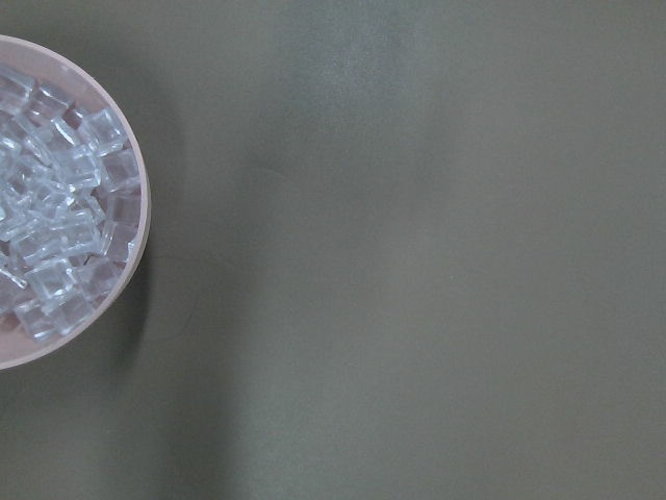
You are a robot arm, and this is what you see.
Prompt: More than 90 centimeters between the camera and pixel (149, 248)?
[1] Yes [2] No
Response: [2] No

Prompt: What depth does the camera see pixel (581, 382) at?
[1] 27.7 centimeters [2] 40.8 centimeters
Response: [2] 40.8 centimeters

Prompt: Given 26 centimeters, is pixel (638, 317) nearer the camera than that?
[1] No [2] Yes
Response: [1] No

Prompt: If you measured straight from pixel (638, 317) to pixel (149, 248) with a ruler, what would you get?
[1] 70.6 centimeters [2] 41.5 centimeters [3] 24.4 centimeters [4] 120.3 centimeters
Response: [2] 41.5 centimeters

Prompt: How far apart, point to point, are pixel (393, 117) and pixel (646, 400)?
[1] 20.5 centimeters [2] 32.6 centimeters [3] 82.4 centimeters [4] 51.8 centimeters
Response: [2] 32.6 centimeters

